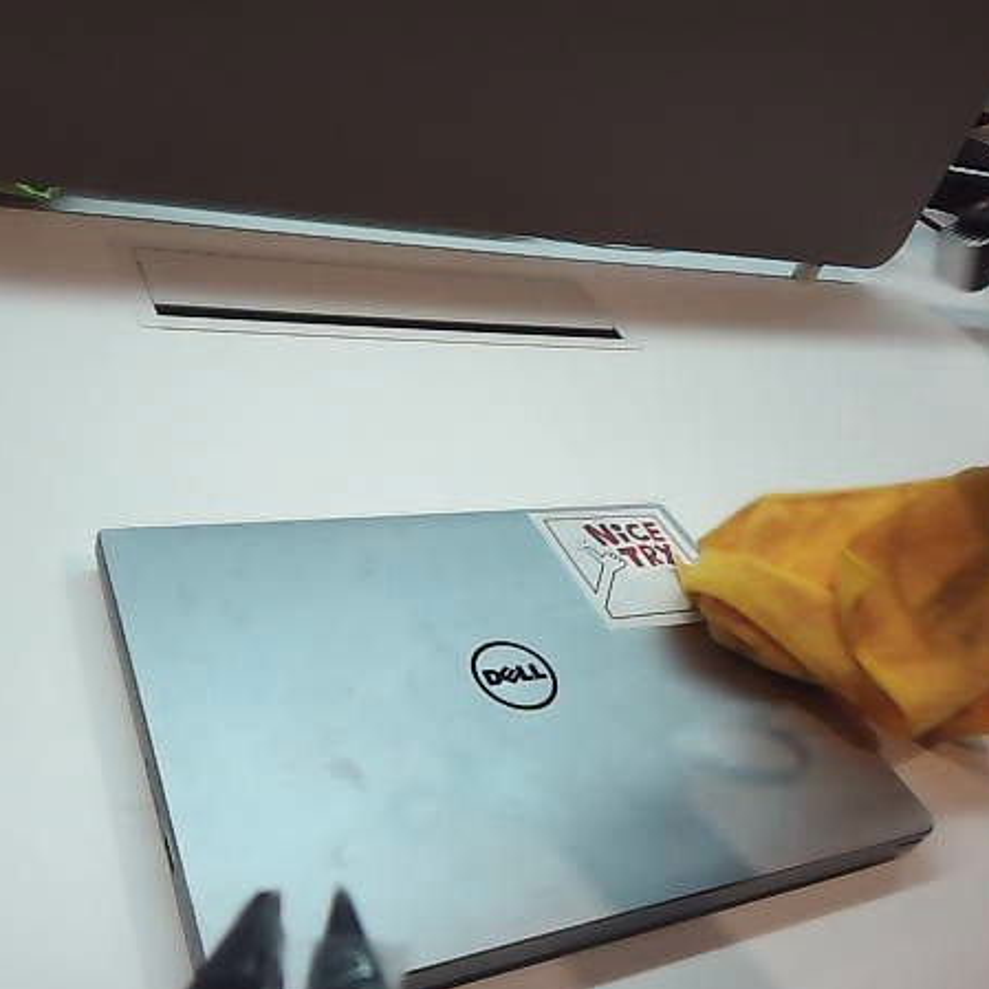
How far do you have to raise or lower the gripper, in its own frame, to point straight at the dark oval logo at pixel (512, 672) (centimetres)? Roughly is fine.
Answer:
You'd move 19 centimetres down.
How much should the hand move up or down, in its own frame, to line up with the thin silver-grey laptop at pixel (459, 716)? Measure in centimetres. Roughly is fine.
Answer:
It's 19 centimetres down.
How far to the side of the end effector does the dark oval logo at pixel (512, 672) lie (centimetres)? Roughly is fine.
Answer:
Close to 6 centimetres to the right.
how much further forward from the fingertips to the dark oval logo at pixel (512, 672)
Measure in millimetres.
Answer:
Approx. 294 millimetres.
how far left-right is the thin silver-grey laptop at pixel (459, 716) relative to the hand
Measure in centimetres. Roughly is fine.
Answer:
My estimate is 3 centimetres to the right.
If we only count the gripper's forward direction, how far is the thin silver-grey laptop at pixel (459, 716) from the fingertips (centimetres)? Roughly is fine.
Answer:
About 26 centimetres, forward only.
